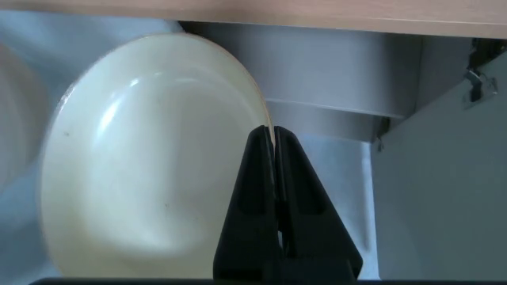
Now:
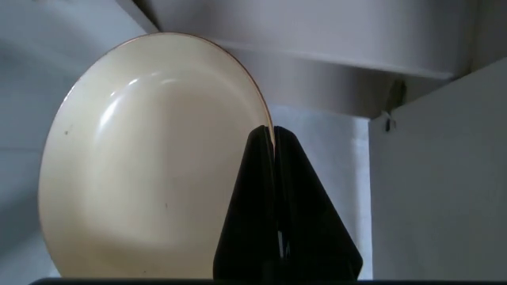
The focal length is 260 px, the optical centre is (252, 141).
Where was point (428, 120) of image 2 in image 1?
[396, 145]
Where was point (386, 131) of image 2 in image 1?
[379, 151]
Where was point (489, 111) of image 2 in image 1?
[417, 140]
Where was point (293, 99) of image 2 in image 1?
[311, 129]
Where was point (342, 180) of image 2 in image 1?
[352, 191]
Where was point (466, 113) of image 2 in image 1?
[409, 141]
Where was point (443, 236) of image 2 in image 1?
[406, 218]
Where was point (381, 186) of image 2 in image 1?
[377, 192]
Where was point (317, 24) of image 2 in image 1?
[322, 87]
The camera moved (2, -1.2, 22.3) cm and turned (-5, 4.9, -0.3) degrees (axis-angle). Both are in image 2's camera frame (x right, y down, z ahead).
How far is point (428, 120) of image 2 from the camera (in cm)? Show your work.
In image 1: (396, 145)
Lens distortion: small
Corrected for the turn = (396, 145) rotated by (5, -4.9, 0.3) degrees = (369, 123)
Parallax in x = 369 - 428 = -59 px
Pixels from centre = 369 - 252 = 117 px
Depth = (focal length * move right - pixels from centre * move ahead) / parallax = (260 * 2 - 117 * 22.3) / (-59) = (520 - 2609.1) / (-59) = -2089.1 / (-59) = 35.4 cm
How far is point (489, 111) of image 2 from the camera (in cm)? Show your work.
In image 1: (417, 140)
Lens distortion: small
Corrected for the turn = (417, 140) rotated by (5, -4.9, 0.3) degrees = (388, 119)
Parallax in x = 388 - 489 = -101 px
Pixels from centre = 388 - 252 = 136 px
Depth = (focal length * move right - pixels from centre * move ahead) / parallax = (260 * 2 - 136 * 22.3) / (-101) = (520 - 3032.8) / (-101) = -2512.8 / (-101) = 24.9 cm
